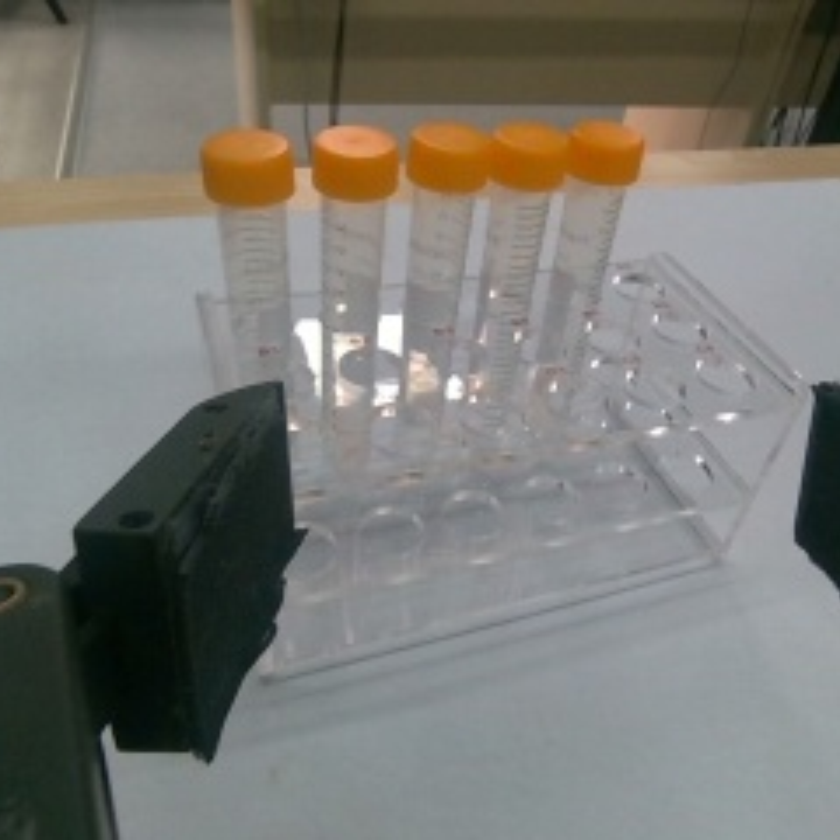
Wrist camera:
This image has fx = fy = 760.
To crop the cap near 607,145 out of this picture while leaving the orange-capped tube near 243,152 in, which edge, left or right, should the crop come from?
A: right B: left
A
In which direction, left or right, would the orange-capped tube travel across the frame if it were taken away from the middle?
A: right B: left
B
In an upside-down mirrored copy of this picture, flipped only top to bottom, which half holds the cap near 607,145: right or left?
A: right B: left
A
